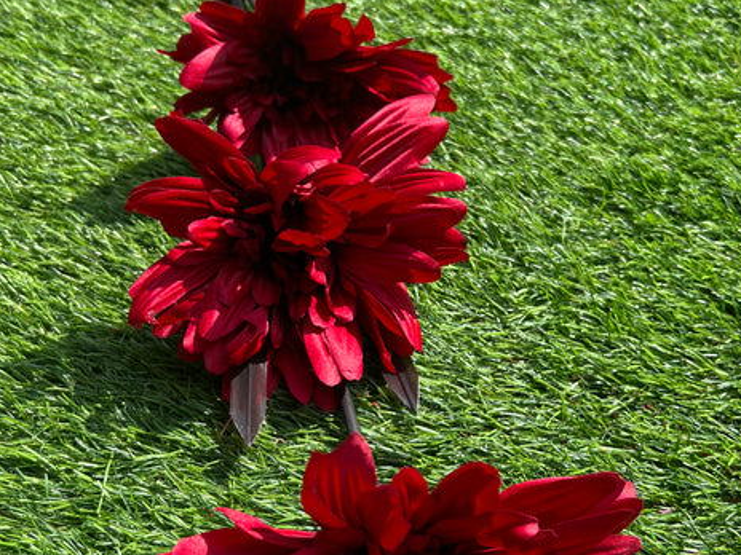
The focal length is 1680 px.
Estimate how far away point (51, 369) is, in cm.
63.9
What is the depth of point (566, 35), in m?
0.838
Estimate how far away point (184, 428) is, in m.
0.621
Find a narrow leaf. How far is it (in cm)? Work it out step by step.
Position in the image: (248, 399)
Endpoints: (245, 444), (253, 359)
Span in pixels = √((253 − 245)² + (444 − 359)²) = 85 px
Physical span ≈ 3.0 cm
Distance = focal length × physical span ÷ span in pixels = 1680 × 3.0 ÷ 85 = 59.3 cm
